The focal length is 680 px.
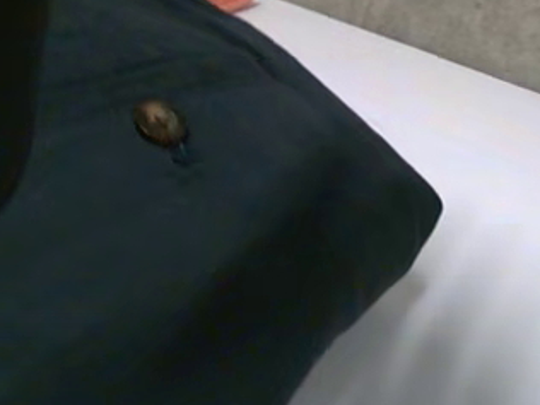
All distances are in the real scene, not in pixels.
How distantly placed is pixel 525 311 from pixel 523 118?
25.8 cm

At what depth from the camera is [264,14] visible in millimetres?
621

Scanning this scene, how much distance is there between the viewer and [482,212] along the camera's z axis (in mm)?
369

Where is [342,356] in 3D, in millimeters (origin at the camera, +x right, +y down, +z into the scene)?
(28, 57, 259)

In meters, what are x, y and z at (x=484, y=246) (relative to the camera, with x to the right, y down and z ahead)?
(0.110, 0.022, 0.340)

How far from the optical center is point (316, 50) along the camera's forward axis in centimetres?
55.8

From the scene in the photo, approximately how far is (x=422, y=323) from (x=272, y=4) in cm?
46.2

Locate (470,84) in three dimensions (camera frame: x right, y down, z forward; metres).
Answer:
(0.173, -0.101, 0.562)

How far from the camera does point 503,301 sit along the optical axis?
11.93 inches

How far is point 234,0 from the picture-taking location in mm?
619

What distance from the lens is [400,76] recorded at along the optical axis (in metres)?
0.547

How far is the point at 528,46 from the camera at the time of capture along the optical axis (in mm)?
574

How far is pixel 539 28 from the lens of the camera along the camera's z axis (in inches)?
22.16

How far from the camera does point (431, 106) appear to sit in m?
0.495
